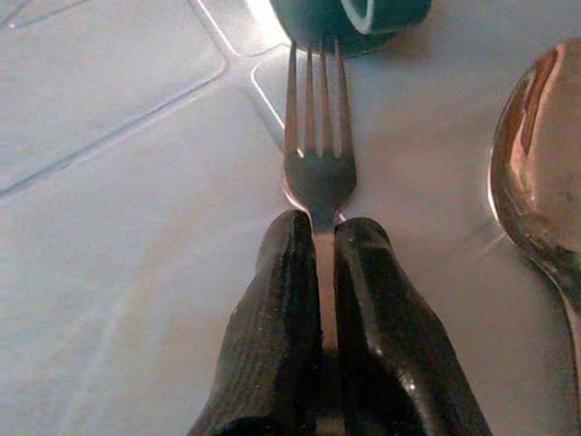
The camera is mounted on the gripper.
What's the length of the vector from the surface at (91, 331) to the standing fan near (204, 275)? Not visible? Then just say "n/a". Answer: n/a
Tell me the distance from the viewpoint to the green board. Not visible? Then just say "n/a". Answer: n/a
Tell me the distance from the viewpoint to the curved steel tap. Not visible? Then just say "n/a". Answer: n/a
